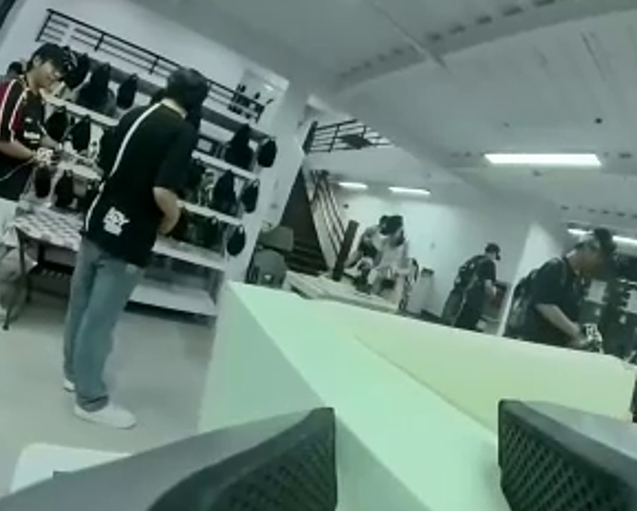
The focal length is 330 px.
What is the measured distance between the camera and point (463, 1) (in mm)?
1730

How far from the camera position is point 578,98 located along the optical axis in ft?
6.610

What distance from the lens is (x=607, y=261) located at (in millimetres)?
1451

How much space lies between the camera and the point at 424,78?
2.903 metres

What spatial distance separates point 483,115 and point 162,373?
12.082ft

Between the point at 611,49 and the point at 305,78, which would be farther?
the point at 305,78

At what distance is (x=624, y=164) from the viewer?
2.373 metres

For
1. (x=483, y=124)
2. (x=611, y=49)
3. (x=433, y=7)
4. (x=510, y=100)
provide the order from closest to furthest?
1. (x=611, y=49)
2. (x=433, y=7)
3. (x=510, y=100)
4. (x=483, y=124)

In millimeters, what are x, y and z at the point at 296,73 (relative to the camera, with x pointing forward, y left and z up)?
(3492, 315, 1997)

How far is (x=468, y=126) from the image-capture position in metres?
3.482

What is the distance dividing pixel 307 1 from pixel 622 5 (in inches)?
92.72

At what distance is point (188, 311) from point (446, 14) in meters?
3.325

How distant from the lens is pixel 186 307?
9.833 feet

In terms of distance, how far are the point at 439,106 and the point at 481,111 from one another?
506mm

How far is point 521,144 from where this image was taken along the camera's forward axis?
3.277 m

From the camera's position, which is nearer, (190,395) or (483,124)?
(190,395)

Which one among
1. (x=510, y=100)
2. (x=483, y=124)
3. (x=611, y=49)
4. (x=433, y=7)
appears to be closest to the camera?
(x=611, y=49)

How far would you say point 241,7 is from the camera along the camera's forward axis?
2.883 m

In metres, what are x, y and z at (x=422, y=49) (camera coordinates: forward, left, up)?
(2.127, -0.691, 1.530)

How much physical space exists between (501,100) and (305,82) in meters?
2.122

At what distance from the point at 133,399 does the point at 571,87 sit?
12.077 ft

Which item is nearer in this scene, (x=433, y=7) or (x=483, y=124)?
(x=433, y=7)

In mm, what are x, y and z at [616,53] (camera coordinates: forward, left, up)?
(1394, -1846, 1359)
